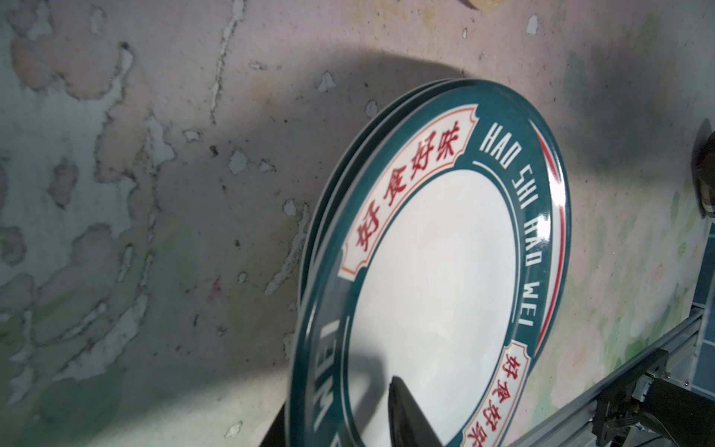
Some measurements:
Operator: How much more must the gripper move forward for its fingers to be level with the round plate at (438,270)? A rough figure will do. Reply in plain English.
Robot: Around 4 centimetres forward.
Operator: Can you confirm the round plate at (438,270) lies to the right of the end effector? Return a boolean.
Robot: True
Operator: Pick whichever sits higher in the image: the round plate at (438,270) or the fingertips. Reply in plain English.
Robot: In the image, the round plate at (438,270) appears higher than the fingertips.
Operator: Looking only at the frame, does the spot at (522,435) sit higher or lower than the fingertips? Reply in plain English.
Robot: In the frame, the spot at (522,435) appears lower than the fingertips.
